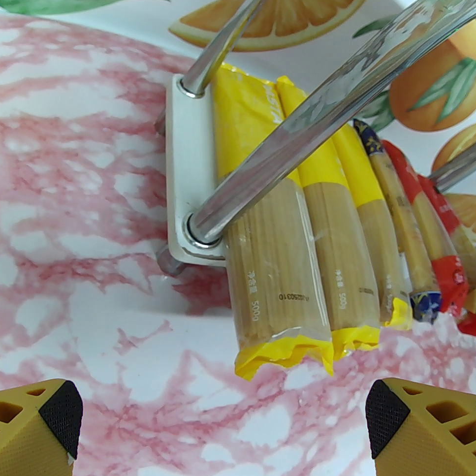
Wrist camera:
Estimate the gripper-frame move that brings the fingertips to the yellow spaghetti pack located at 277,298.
right: 4.4 centimetres, down: 4.1 centimetres and forward: 10.1 centimetres

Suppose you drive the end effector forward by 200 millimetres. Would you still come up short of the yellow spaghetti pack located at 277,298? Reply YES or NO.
NO

